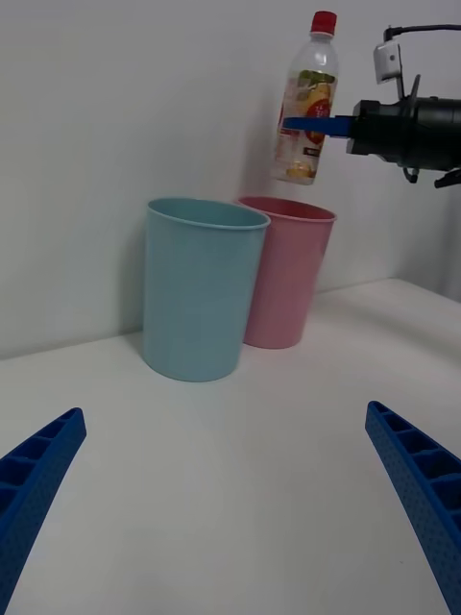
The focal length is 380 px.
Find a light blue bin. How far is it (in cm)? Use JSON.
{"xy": [201, 274], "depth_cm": 42.6}
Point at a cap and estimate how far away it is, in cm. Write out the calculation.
Location: (327, 22)
Endpoints: (313, 20), (335, 24)
Apparent size = √((335 − 313)² + (24 − 20)²) = 22 px
Real size ≈ 2.7 cm
Depth = focal length × real size / apparent size = 380 × 2.7 / 22 = 46.6 cm
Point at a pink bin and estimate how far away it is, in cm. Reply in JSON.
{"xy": [295, 246], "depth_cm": 51.6}
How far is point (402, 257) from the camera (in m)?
1.020
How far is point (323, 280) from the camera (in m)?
0.846
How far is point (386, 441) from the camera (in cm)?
12.3
